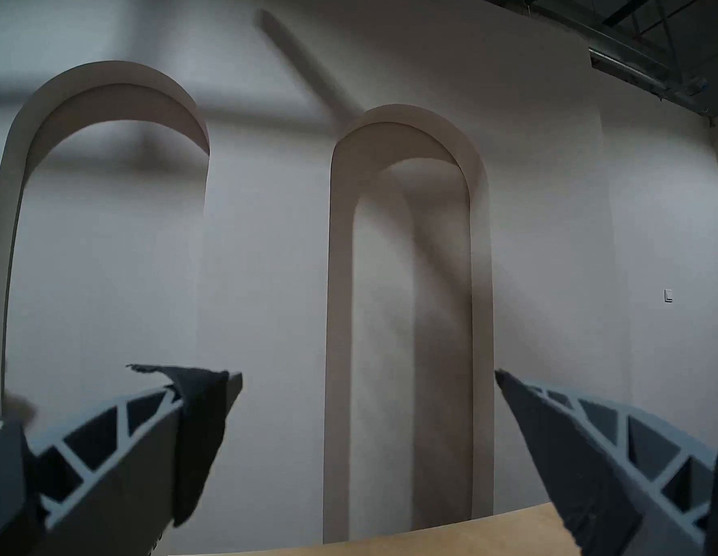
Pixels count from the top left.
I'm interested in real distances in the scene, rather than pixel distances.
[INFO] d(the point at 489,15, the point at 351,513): 2.67 meters
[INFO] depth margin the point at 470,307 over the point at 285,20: 0.32 meters
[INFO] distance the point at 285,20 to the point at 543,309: 1.83 meters
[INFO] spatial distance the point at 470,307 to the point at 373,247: 0.59 meters
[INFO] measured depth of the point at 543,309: 1.88 meters
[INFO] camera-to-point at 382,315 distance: 1.84 meters
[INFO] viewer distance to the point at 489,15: 2.02 meters
